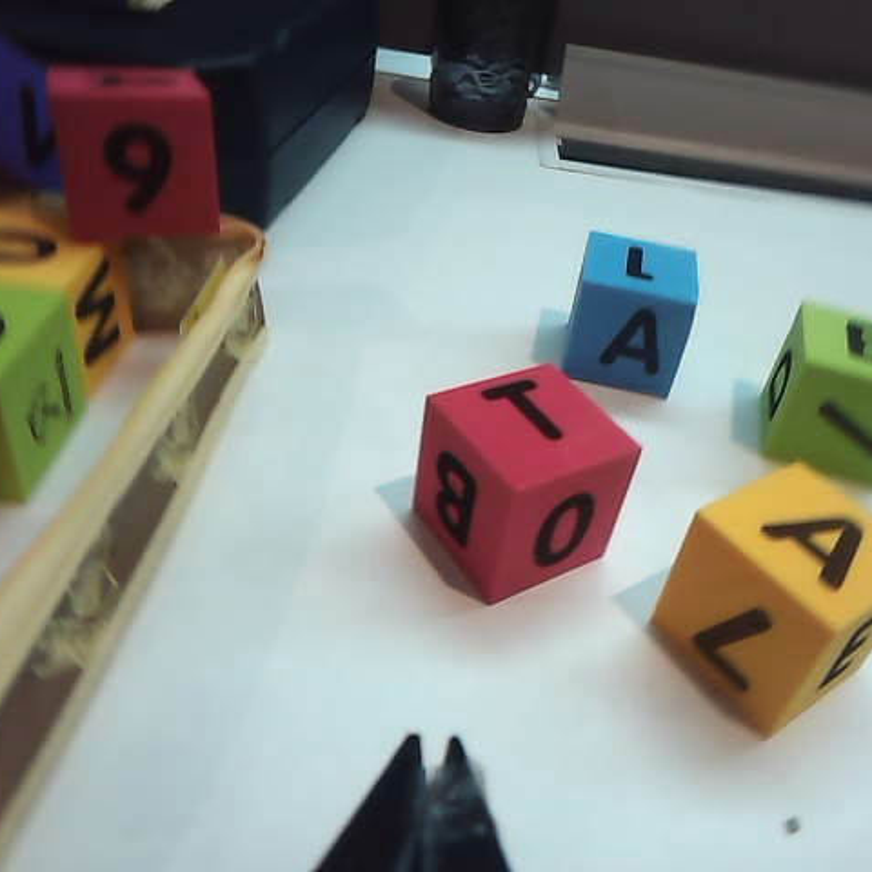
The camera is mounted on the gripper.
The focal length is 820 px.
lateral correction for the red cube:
right
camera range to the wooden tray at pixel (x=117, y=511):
222 mm
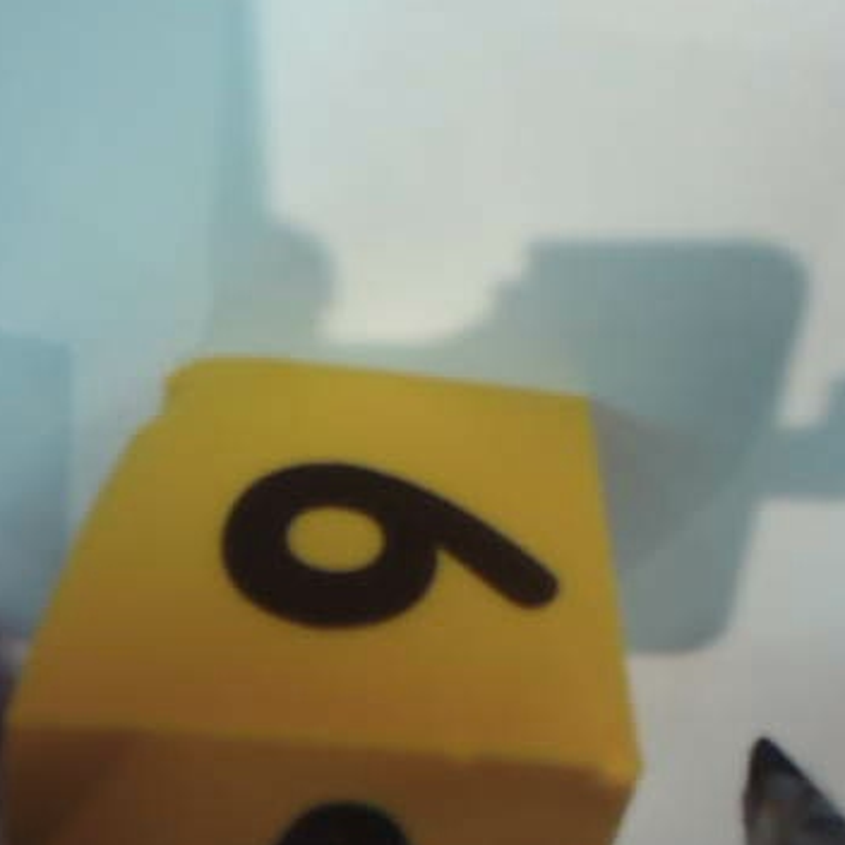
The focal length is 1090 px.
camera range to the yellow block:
92 mm
